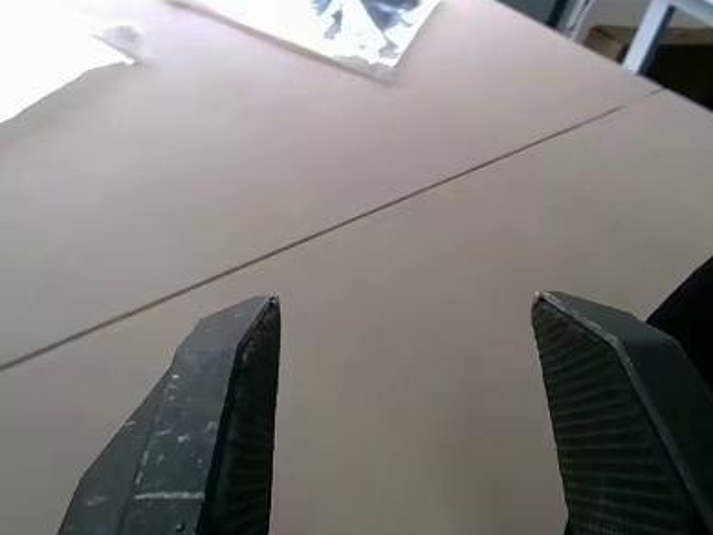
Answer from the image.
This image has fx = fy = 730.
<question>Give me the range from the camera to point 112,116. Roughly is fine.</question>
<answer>0.35 m</answer>
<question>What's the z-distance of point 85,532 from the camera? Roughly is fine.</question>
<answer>0.06 m</answer>
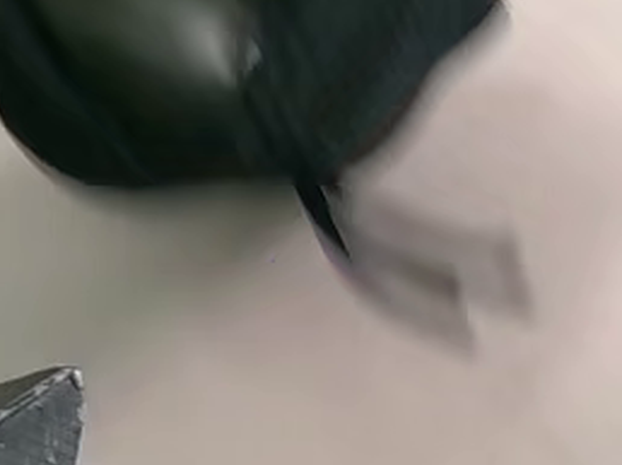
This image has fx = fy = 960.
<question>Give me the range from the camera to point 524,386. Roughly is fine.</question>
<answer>0.17 m</answer>
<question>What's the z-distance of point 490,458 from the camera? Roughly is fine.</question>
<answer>0.16 m</answer>
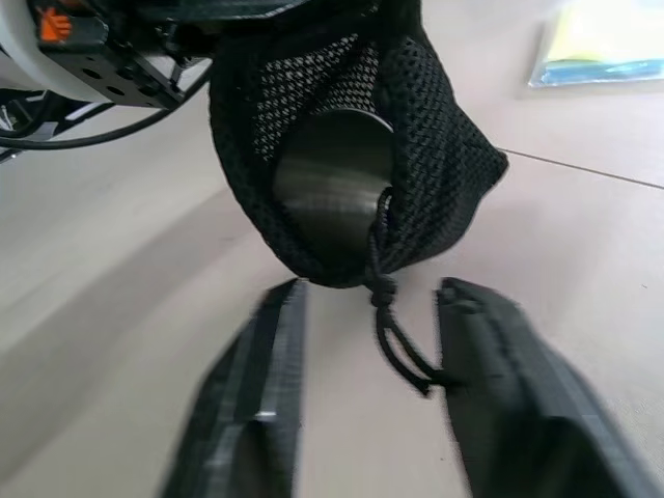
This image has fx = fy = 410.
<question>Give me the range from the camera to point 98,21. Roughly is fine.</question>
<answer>0.13 m</answer>
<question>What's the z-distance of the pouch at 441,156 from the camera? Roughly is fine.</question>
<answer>0.12 m</answer>
